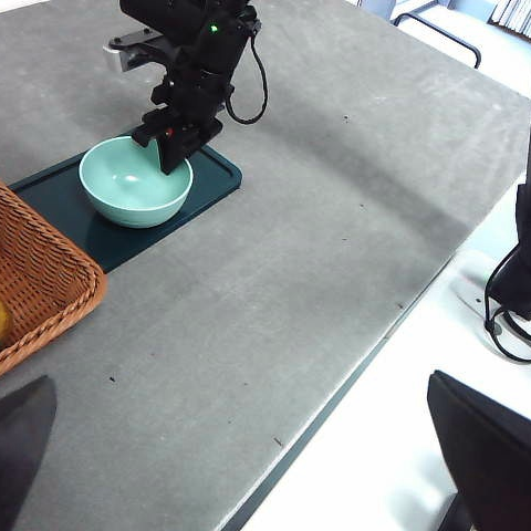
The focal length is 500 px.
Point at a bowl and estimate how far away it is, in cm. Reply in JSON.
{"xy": [134, 183], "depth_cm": 59.7}
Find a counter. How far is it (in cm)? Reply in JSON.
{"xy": [324, 221], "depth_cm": 63.1}
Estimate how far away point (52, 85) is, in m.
0.716
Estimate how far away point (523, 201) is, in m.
0.527
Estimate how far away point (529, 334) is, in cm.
56.0
